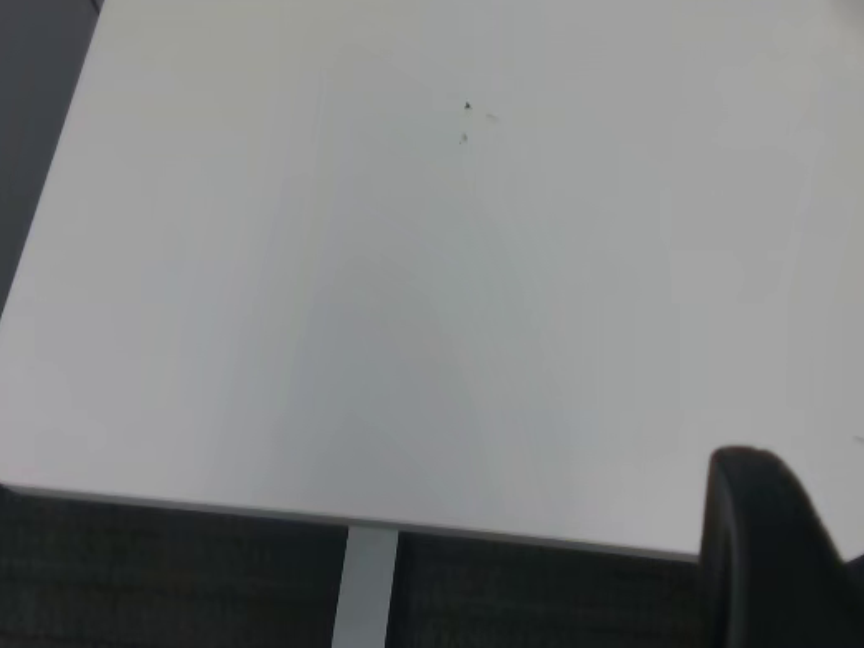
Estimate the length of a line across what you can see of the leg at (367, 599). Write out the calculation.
Actual size ≈ 6.1 cm
Endpoints: (339, 596), (388, 602)
Size in pixels = √((388 − 339)² + (602 − 596)²) = 49 px
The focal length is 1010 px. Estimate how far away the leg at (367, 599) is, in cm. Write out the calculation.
Distance from the camera = focal length × actual size ÷ size in pixels = 1010 × 6.1 ÷ 49 = 125.7 cm
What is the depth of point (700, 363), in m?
0.499
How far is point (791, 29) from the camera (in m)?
0.586
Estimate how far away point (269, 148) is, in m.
0.553
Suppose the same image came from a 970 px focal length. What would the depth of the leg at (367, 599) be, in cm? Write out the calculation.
Distance from the camera = focal length × actual size ÷ size in pixels = 970 × 6.1 ÷ 49 = 120.8 cm
